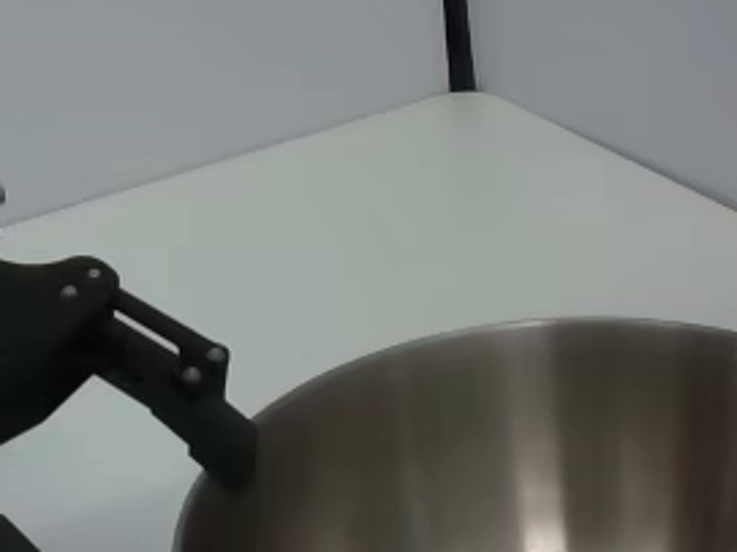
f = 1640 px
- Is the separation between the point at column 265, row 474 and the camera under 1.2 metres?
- yes
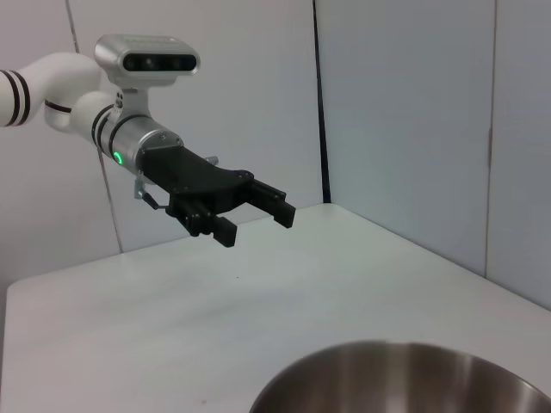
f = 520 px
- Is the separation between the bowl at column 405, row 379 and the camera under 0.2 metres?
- no
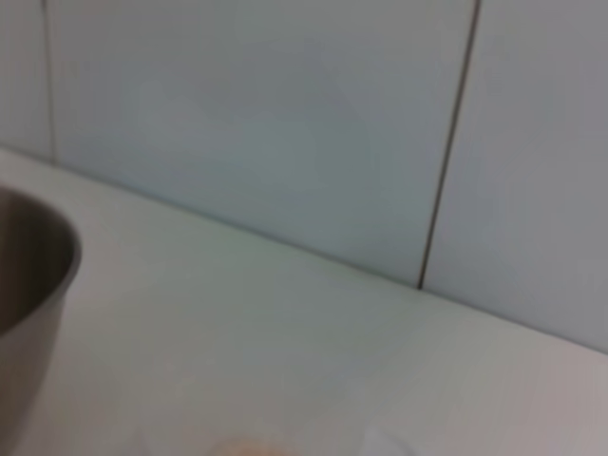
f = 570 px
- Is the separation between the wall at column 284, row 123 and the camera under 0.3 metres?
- no
